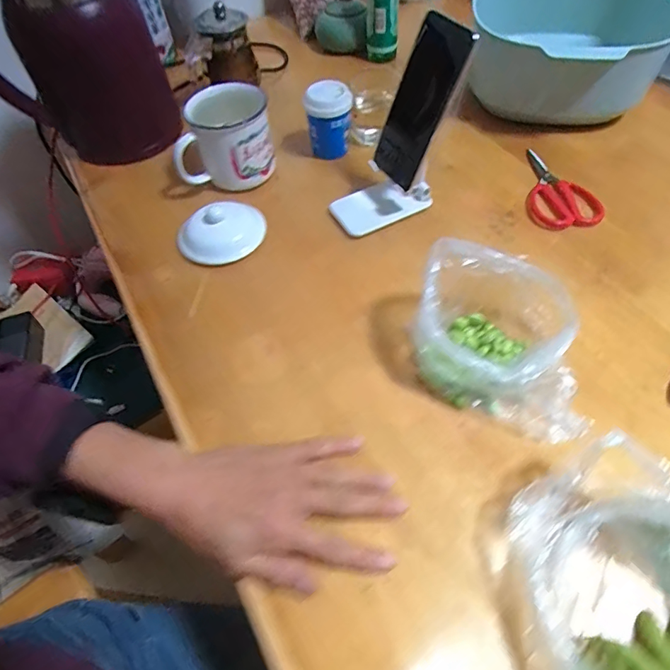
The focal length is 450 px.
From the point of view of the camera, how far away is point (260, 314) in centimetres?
45.7

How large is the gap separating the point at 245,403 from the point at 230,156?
0.998 feet

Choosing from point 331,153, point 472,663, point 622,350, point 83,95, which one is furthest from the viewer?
point 83,95

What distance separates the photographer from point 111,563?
1.083 m

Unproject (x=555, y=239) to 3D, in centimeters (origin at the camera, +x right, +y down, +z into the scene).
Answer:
(24.6, -10.6, 49.8)

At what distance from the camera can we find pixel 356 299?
1.518 ft

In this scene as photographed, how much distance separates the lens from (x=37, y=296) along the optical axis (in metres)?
0.887

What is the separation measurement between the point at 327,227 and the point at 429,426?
0.861ft

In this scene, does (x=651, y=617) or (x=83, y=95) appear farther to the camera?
(x=83, y=95)

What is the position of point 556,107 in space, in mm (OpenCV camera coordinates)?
(287, -295, 580)

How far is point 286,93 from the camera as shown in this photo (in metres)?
0.750

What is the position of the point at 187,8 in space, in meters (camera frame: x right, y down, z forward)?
(-0.263, -0.582, 0.797)

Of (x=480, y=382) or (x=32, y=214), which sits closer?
(x=480, y=382)

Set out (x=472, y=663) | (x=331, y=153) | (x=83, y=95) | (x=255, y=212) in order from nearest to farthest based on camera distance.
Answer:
(x=472, y=663) → (x=255, y=212) → (x=331, y=153) → (x=83, y=95)

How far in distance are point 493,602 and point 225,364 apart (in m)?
0.283

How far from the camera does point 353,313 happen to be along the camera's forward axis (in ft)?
1.487

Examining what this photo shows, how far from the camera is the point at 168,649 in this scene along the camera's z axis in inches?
18.17

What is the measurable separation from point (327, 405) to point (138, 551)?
981 millimetres

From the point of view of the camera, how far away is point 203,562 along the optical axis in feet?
3.790

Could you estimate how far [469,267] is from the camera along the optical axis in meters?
0.372

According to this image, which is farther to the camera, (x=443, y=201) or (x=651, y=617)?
(x=443, y=201)

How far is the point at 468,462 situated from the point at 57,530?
2.287ft

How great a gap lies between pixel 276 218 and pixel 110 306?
0.497 m
